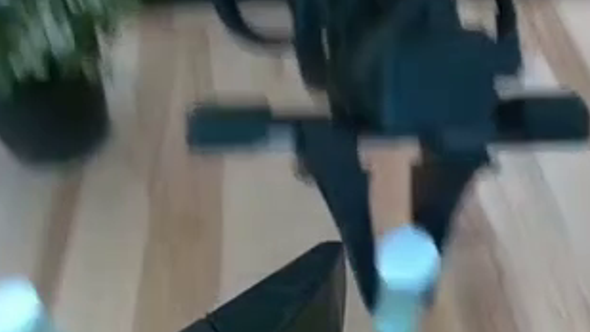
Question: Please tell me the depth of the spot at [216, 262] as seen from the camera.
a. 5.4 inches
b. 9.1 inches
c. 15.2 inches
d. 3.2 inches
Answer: c

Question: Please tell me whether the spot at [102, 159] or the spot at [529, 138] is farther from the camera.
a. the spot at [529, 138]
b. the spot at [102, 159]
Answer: b

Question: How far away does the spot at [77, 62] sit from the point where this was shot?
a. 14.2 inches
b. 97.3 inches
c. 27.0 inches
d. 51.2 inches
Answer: a

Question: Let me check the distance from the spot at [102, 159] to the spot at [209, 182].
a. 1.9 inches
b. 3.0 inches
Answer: b

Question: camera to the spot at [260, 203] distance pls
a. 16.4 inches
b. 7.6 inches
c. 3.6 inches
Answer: a

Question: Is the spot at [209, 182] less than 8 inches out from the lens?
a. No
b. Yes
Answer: a

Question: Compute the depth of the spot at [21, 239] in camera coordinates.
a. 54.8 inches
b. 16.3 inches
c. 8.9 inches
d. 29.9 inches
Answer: b

